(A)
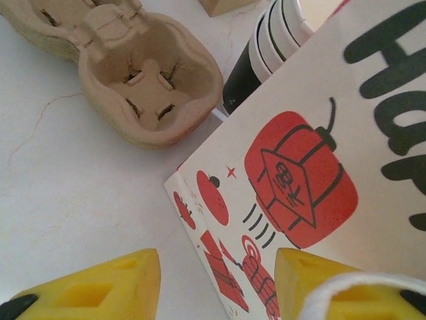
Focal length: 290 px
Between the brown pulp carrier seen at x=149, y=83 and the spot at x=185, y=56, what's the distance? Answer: Around 0.045 m.
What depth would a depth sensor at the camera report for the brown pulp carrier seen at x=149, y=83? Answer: It's 0.272 m away.
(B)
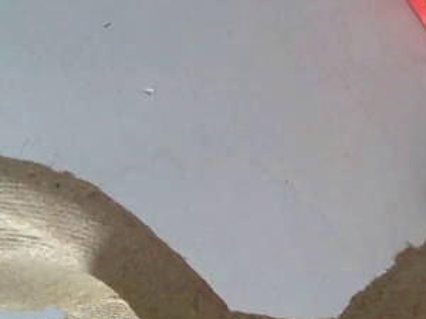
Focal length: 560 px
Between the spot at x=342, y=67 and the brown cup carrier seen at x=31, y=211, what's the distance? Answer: Around 0.348 m.
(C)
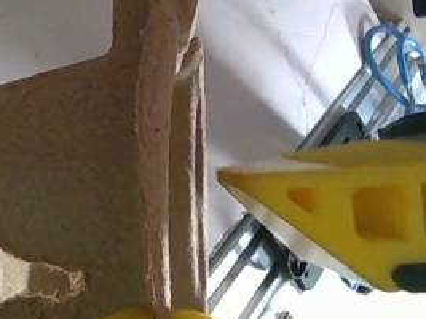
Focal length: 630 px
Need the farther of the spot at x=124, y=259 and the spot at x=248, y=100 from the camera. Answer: Probably the spot at x=248, y=100.
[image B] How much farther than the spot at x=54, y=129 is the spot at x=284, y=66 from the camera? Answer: The spot at x=284, y=66 is 0.050 m farther back.
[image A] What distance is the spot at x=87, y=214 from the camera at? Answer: The depth is 0.253 m.
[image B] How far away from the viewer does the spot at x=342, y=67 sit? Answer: 0.388 m, roughly.
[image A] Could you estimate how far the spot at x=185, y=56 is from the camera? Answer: Around 0.252 m.
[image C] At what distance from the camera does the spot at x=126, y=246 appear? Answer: About 0.089 m from the camera.
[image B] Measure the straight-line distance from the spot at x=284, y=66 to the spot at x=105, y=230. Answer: My estimate is 0.326 m.
